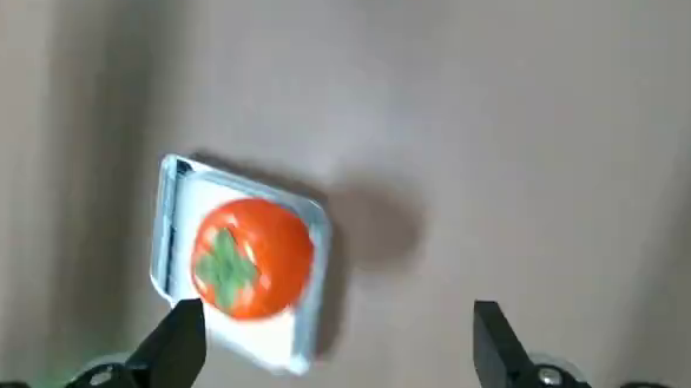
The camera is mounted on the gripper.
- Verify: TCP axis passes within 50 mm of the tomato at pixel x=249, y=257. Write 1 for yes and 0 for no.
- 0
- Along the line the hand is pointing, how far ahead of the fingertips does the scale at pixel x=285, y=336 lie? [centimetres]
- Around 24.9 cm forward.
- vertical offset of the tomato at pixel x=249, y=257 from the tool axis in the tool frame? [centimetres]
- It's 4.6 cm down.
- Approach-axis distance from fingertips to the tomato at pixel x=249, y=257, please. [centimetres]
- That'd be 16.5 cm.
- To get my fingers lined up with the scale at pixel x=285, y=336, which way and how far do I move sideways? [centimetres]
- Close to 6.7 cm to the left.
